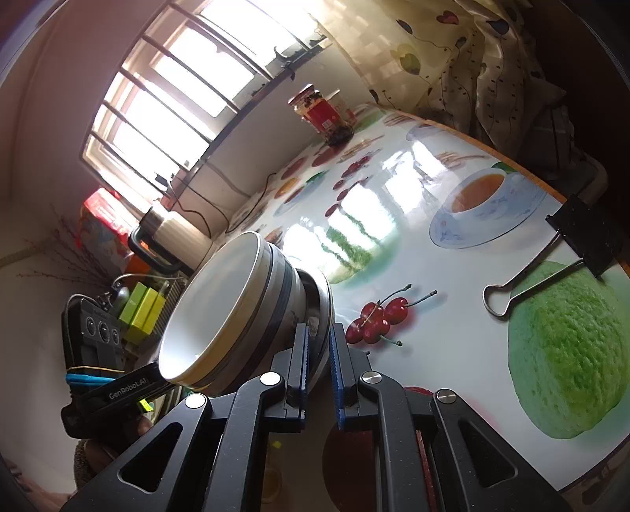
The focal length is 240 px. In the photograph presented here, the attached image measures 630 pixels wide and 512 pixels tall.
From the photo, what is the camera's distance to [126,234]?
70.1 centimetres

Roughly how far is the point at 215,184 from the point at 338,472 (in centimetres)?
82.8

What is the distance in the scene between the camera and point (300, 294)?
13.7cm

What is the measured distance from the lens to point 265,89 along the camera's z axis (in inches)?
21.49

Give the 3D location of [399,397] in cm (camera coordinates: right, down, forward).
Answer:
(2.7, 4.1, 6.5)

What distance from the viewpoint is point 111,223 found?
2.126 feet

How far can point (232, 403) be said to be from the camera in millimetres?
65

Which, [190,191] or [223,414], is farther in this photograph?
[190,191]

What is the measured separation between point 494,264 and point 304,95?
16.91 inches

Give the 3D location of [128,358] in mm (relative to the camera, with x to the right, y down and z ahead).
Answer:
(-847, 416, 807)

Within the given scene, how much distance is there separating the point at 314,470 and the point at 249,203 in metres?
0.694

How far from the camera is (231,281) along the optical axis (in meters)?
0.173

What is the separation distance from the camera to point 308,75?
51.6cm

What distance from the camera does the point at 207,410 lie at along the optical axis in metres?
0.061

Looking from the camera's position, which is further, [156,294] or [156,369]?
[156,294]

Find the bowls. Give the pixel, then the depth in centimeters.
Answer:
(232, 315), 10.0 centimeters

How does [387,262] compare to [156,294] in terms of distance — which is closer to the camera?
[387,262]

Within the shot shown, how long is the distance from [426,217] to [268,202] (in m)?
0.428

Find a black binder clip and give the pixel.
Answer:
(567, 244)
